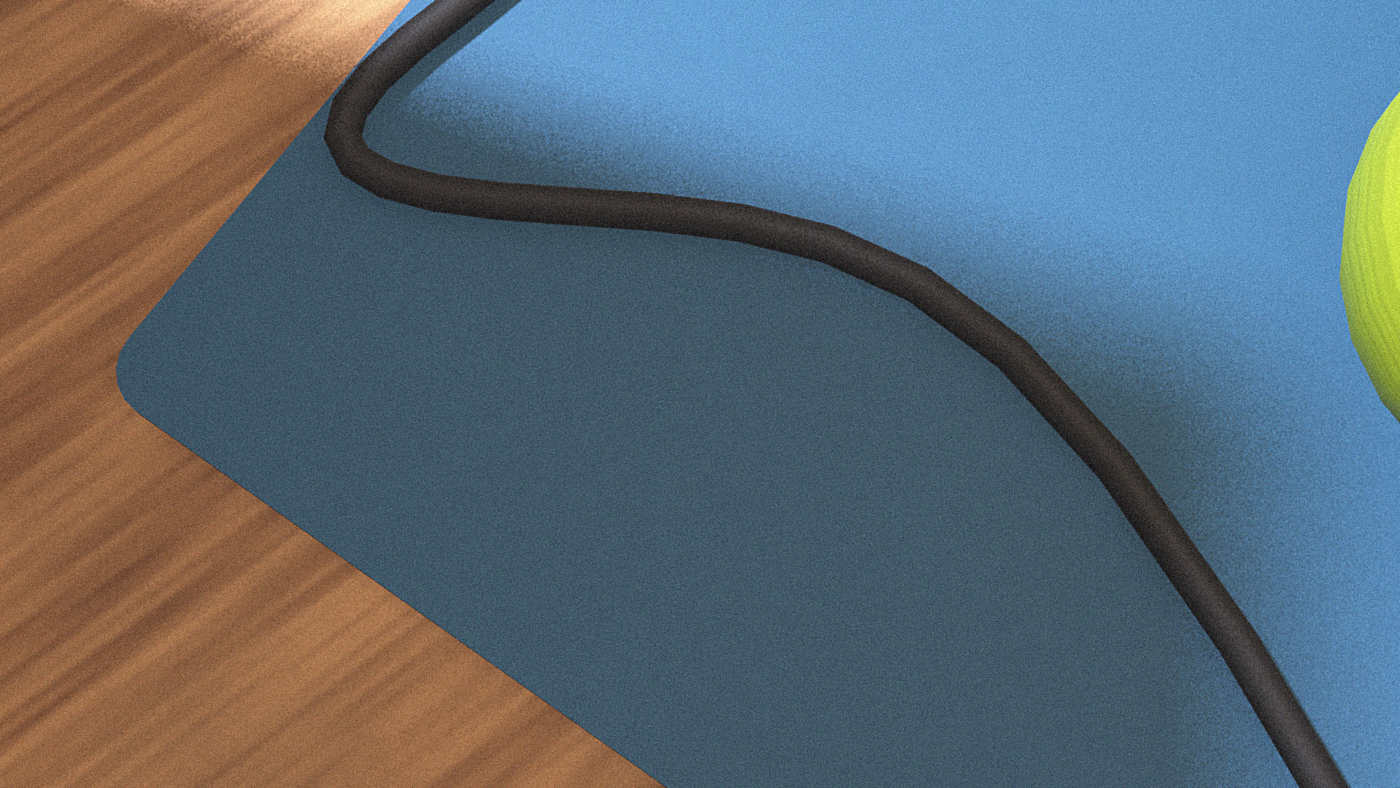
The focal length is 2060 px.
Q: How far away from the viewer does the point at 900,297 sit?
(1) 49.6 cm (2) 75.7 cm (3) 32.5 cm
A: 3
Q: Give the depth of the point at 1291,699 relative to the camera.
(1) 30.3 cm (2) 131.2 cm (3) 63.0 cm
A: 1
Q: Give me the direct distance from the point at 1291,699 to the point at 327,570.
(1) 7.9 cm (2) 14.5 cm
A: 2
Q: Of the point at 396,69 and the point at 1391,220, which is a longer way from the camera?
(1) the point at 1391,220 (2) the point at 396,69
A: 2
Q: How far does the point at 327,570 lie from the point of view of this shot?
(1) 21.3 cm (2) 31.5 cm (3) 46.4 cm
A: 2
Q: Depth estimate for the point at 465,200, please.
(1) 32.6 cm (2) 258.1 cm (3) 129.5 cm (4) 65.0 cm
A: 1
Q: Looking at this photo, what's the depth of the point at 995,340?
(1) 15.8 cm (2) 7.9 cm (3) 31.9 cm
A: 3
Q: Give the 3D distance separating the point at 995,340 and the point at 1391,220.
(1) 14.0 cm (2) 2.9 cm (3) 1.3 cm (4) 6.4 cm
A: 4
